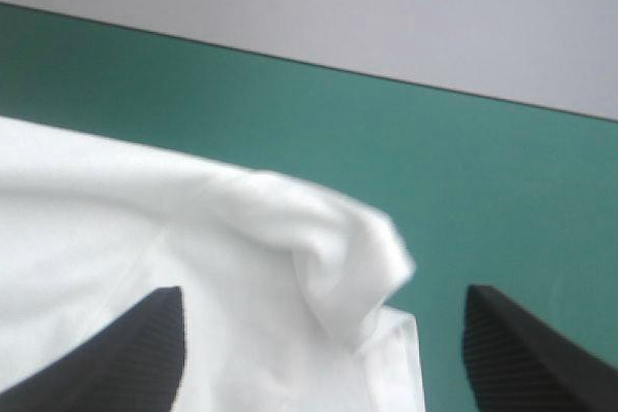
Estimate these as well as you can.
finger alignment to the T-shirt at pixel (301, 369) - Left: 1 centimeter, down: 10 centimeters.
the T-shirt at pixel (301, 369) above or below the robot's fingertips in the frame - Below.
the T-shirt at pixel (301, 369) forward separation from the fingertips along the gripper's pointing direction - 10 centimeters.
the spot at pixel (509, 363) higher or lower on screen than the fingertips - Lower.
